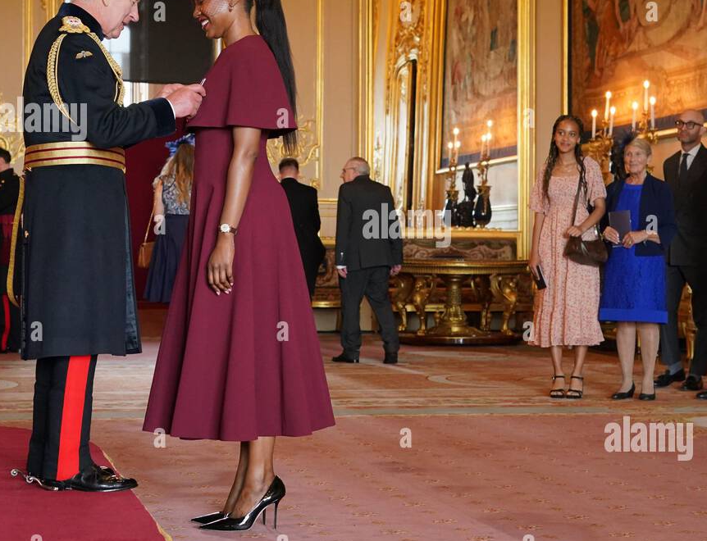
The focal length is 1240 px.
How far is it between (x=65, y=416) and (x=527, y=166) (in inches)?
379

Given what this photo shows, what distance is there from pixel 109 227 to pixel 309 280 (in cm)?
634

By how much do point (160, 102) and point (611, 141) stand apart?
8045 mm

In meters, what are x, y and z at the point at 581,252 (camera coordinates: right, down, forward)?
(1.25, -0.10, 6.78)

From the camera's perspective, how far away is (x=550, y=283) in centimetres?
696

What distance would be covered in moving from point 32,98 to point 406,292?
27.5ft

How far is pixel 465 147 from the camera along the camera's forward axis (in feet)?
44.3

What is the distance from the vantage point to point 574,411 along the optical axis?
642 cm

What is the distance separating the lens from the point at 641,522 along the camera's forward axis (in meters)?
3.69

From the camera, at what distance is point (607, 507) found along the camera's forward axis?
154 inches

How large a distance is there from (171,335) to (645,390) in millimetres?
3984

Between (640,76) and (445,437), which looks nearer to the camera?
(445,437)

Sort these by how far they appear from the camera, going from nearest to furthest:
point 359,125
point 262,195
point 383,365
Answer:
1. point 262,195
2. point 383,365
3. point 359,125

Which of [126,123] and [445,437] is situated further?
[445,437]

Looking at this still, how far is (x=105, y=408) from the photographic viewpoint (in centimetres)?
653

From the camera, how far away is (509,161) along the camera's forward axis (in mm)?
13044

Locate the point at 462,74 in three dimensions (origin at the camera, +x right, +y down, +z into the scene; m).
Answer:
(1.20, -2.15, 13.57)

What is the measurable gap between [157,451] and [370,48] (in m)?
8.75

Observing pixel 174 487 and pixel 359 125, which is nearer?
pixel 174 487

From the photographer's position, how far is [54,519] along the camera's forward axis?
129 inches

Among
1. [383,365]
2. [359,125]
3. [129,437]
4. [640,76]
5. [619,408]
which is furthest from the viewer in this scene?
[359,125]

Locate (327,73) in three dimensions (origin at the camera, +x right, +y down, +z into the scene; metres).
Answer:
(-0.27, -2.09, 13.18)

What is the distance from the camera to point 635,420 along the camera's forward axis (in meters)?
5.96
